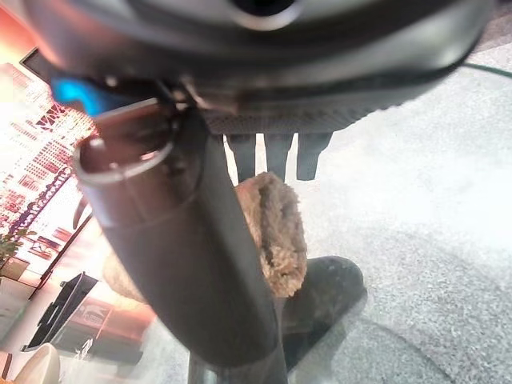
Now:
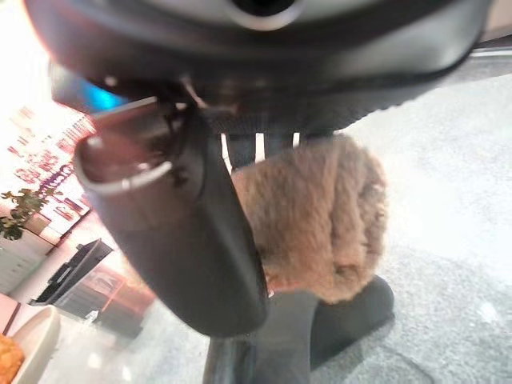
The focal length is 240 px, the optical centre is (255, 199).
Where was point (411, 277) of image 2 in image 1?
[375, 253]
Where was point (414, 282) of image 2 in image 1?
[378, 257]
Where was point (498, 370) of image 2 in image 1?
[456, 320]
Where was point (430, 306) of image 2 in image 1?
[394, 276]
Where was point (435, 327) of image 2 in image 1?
[400, 294]
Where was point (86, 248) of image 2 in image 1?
[70, 284]
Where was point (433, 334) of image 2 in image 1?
[399, 300]
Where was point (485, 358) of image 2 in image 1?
[444, 313]
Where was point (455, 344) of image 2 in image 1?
[418, 305]
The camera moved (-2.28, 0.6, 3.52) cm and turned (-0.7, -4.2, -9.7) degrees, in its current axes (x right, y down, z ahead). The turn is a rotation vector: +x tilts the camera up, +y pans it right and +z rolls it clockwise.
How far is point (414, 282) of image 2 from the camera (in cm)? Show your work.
Match in image 1: (378, 257)
Lens distortion: small
Without the rotation = (378, 257) rotated by (0.7, 4.2, 9.7) degrees = (389, 278)
Parallax in x = 389 - 414 = -25 px
Pixels from centre = 389 - 255 = 134 px
Depth = (focal length · move right - pixels from centre · move ahead) / parallax = (240 · (-2.28) - 134 · 3.52) / (-25) = (-547.2 - 471.68) / (-25) = -1018.88 / (-25) = 40.8 cm
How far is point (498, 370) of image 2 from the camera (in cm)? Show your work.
Match in image 1: (456, 320)
Lens distortion: too large to triangulate
Estimated depth ≈ 28.3 cm
